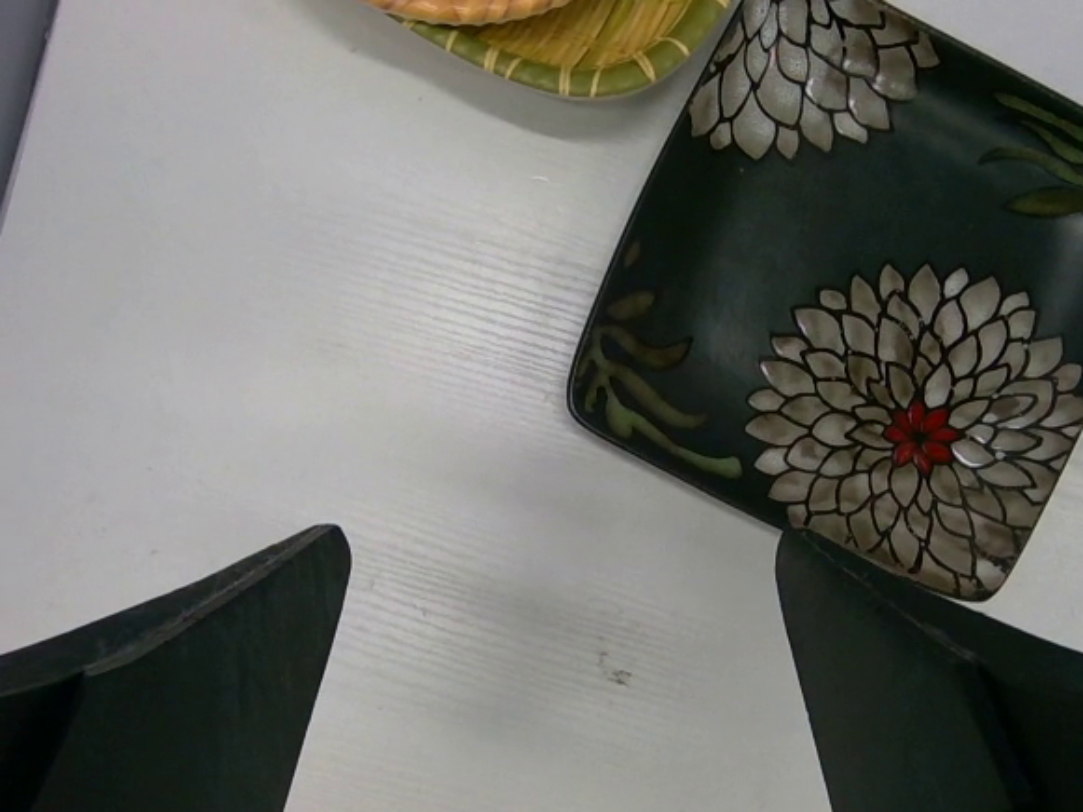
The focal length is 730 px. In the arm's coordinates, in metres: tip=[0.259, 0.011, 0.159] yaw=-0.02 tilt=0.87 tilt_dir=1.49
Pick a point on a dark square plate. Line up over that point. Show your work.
Dark square plate: at (888, 259)
Spot straight below the gripper: (550, 493)
Offset right in the picture ≈ 0.135 m
Offset up in the picture ≈ 0.094 m
Picture right, in the arm's axes = (cos(yaw), sin(yaw)) = (cos(-0.02), sin(-0.02)) = (1.000, -0.020)
Picture up, in the arm's axes = (-sin(yaw), cos(yaw)) = (0.020, 1.000)
Move = offset right × picture right + offset up × picture up = 0.135 × (1.000, -0.020) + 0.094 × (0.020, 1.000) = (0.137, 0.091) m
Target = tip + move = (0.259, 0.011) + (0.137, 0.091) = (0.396, 0.102) m
Length of the move = √(0.137² + 0.091²) = 0.164 m
Lined up already (within 0.02 m)? 0.164 ≥ 0.02, so no
